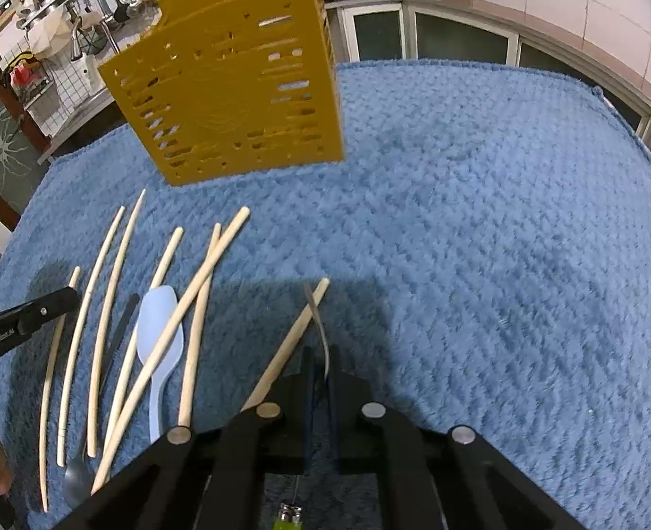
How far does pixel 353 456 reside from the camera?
0.199 ft

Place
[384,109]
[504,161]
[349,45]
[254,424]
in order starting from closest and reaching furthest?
[254,424], [504,161], [384,109], [349,45]

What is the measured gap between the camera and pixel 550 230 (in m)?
0.14

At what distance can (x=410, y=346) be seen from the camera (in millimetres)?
125

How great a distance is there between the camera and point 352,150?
0.20 metres

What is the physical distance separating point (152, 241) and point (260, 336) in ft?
0.39

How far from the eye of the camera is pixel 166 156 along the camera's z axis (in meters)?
0.19

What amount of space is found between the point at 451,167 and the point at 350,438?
17.8 centimetres

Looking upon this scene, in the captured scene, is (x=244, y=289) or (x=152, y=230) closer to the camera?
(x=244, y=289)

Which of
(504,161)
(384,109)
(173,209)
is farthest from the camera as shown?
(384,109)

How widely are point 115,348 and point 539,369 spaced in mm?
242

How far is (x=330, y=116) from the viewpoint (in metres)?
0.17

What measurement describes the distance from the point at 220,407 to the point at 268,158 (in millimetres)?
165

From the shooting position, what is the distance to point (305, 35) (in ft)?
0.40

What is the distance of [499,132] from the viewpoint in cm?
19.6

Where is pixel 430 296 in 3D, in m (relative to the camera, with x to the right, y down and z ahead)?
(0.051, 0.015, 0.136)

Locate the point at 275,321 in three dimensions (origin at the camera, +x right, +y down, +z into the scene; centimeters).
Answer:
(-2.5, 2.8, 14.1)

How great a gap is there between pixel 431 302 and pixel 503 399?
60 mm

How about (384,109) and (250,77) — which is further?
(384,109)

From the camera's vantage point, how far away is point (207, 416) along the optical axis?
120mm

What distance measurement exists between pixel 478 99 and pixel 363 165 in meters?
0.17

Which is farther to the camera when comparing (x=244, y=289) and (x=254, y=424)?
(x=244, y=289)

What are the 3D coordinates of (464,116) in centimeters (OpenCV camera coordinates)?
(12.3, -13.3, 21.3)
